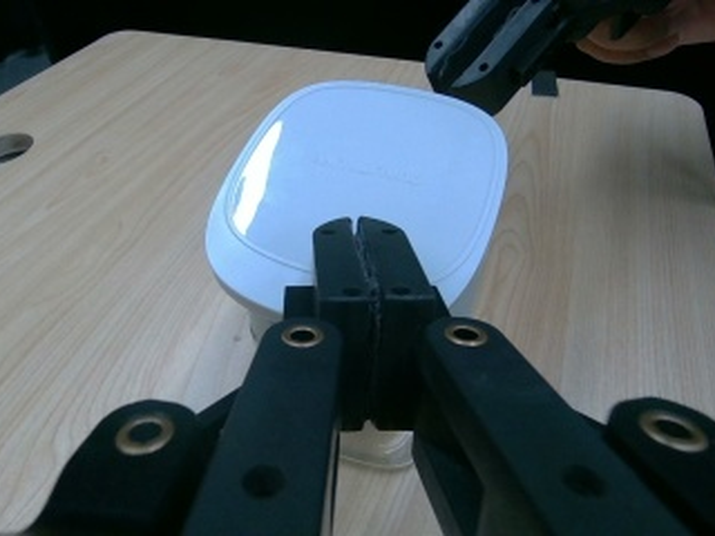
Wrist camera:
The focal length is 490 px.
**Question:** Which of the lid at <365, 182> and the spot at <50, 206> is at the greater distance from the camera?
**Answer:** spot at <50, 206>

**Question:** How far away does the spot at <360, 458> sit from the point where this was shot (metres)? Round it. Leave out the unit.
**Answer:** 0.20

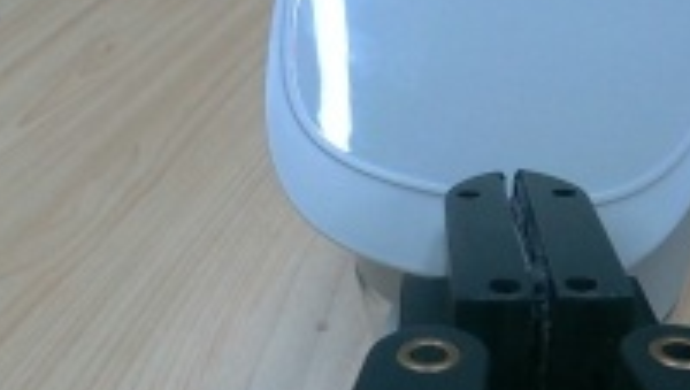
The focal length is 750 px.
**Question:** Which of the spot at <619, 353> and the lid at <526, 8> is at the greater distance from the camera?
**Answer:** lid at <526, 8>

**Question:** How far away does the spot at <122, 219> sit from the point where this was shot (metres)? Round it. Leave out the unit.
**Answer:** 0.30

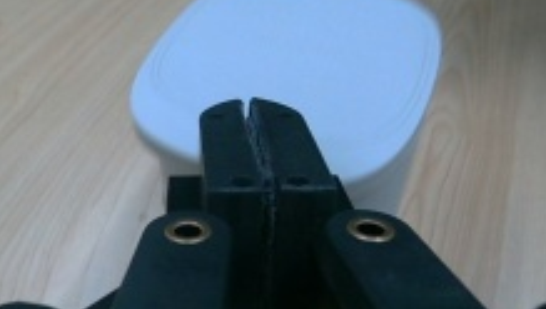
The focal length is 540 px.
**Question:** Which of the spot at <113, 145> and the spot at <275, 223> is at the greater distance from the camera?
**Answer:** spot at <113, 145>

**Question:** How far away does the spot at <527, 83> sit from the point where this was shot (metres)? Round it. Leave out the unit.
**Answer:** 0.33

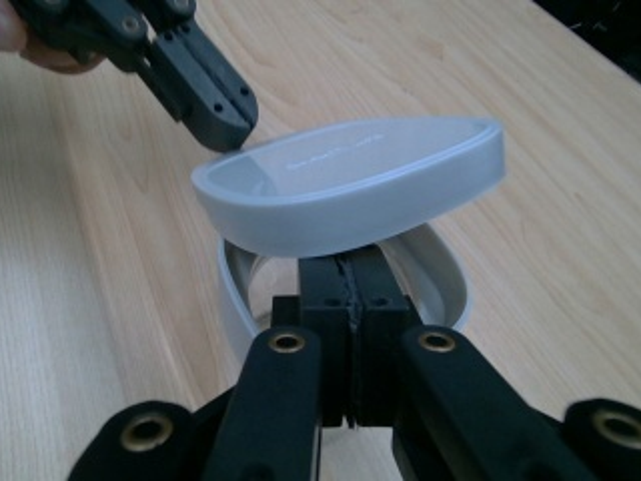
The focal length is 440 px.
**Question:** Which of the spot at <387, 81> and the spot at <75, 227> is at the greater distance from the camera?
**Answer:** spot at <387, 81>

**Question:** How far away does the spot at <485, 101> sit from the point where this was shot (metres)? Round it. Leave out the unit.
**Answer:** 0.39

